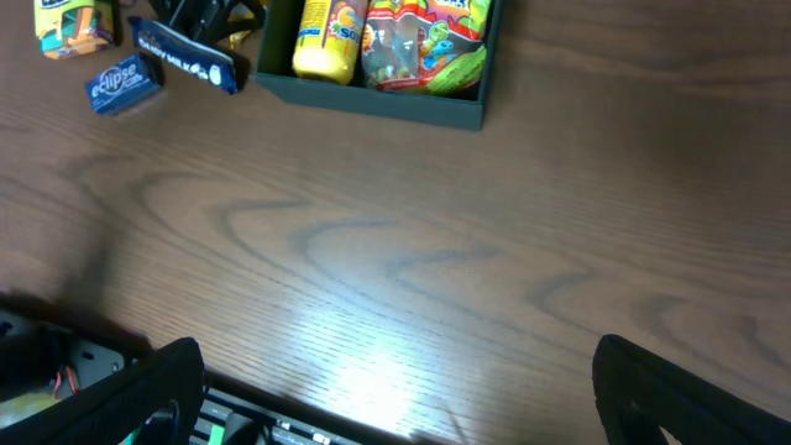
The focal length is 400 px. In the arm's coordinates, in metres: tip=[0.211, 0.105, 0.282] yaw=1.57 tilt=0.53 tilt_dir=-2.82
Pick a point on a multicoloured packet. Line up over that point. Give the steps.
Multicoloured packet: pixel (424, 50)
Going straight down, the gripper lands at: (449, 278)
Error right in the picture ≈ -0.019 m
Error up in the picture ≈ 0.206 m
Picture right, in the arm's axes = (cos(yaw), sin(yaw)) = (cos(1.57), sin(1.57)) = (0.001, 1.000)
Picture up, in the arm's axes = (-sin(yaw), cos(yaw)) = (-1.000, 0.001)
Move = error right · picture right + error up · picture up = -0.019 · (0.001, 1.000) + 0.206 · (-1.000, 0.001) = (-0.206, -0.019) m
Target = tip + move = (0.211, 0.105) + (-0.206, -0.019) = (0.005, 0.086) m
Length of the move = √((-0.206)² + (-0.019)²) = 0.207 m
Lined up already (within 0.02 m)? 0.207 ≥ 0.02, so no
